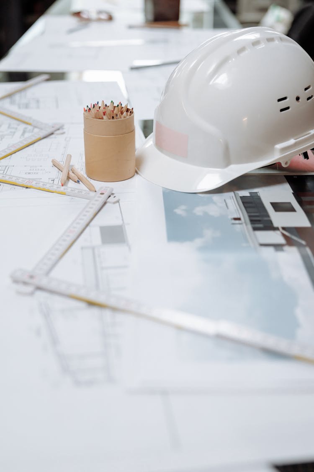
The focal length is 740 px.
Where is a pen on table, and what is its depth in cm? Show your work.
Pixel: (151, 63)
Endpoints: (131, 64), (179, 61)
Apparent size = sqrt((179 - 131)^2 + (64 - 61)^2) = 48 px
Real size: about 10.8 cm
Depth = focal length * real size / apparent size = 740 * 10.8 / 48 = 166.5 cm
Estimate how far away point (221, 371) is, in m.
0.787
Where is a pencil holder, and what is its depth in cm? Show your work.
Pixel: (109, 148)
Endpoints: (107, 120), (112, 181)
Apparent size = sqrt((112 - 107)^2 + (181 - 120)^2) = 61 px
Real size: about 8.8 cm
Depth = focal length * real size / apparent size = 740 * 8.8 / 61 = 106.8 cm
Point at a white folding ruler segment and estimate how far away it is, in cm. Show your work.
Pixel: (73, 231)
Endpoints: (38, 272), (110, 187)
Apparent size = sqrt((110 - 38)^2 + (272 - 187)^2) = 111 px
Real size: about 14.5 cm
Depth = focal length * real size / apparent size = 740 * 14.5 / 111 = 96.7 cm
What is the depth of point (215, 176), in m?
1.045
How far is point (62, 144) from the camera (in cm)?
121.6
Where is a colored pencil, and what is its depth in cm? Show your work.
Pixel: (65, 169)
Endpoints: (62, 186), (69, 154)
Apparent size = sqrt((69 - 62)^2 + (186 - 154)^2) = 33 px
Real size: about 4.9 cm
Depth = focal length * real size / apparent size = 740 * 4.9 / 33 = 109.9 cm
